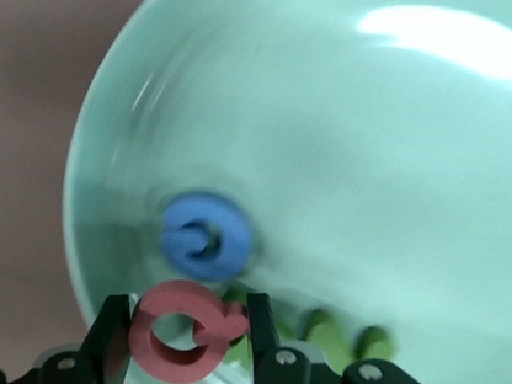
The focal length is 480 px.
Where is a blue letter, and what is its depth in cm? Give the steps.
Location: (206, 236)
Endpoints: (162, 230), (252, 243)
Span in the image = √((252 - 162)² + (243 - 230)²) = 91 px
Physical span ≈ 3.1 cm
Depth = focal length × physical span / span in the image = 480 × 3.1 / 91 = 16.4 cm
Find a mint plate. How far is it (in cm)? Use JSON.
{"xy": [462, 169], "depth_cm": 15.8}
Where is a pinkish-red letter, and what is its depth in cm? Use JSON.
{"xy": [179, 332], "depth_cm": 16.0}
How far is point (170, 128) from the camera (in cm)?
15.8
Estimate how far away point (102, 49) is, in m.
0.159
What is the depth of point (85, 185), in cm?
15.7
